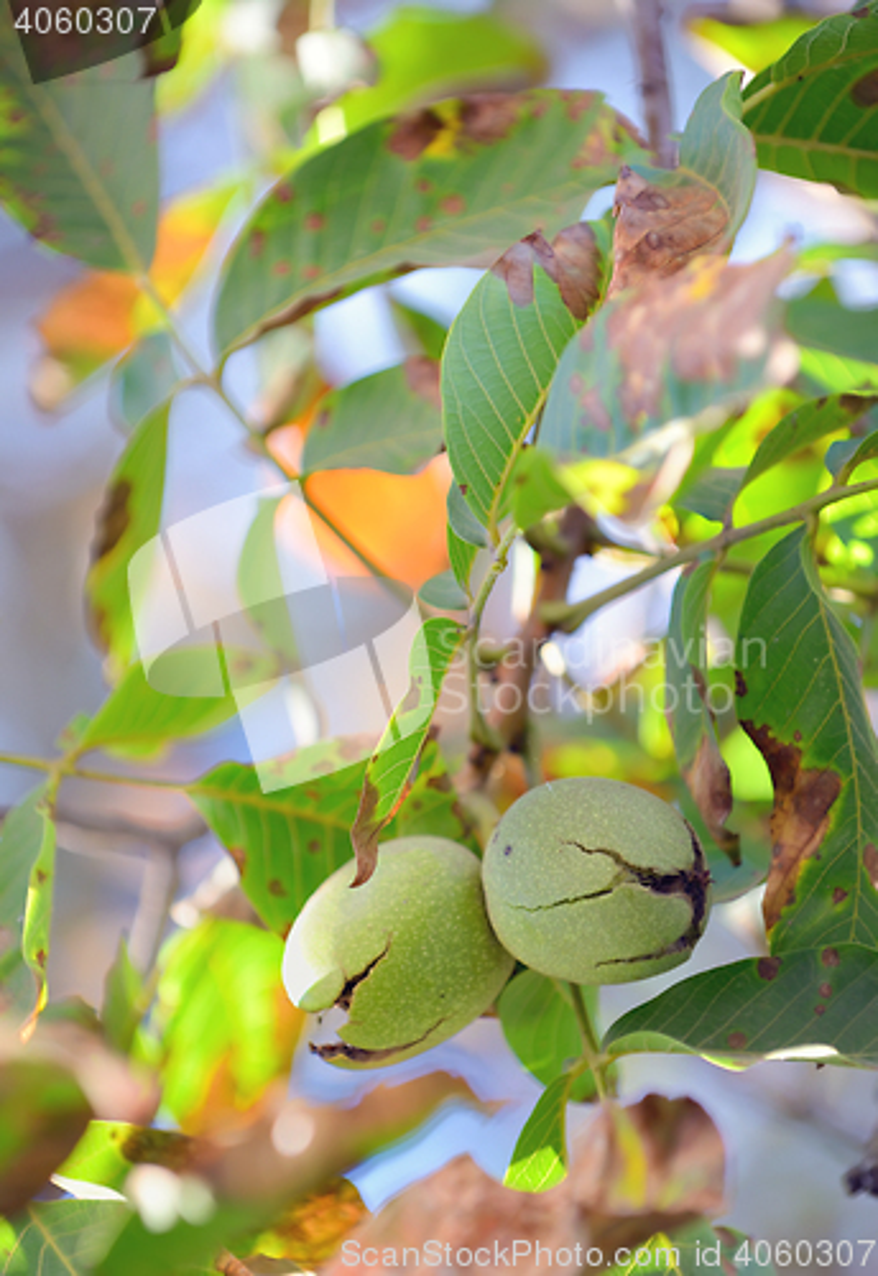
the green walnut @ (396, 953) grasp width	1.5 inches
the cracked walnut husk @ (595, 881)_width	1.7 inches
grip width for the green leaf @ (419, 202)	1.4 inches
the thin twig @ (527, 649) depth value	13.1 inches
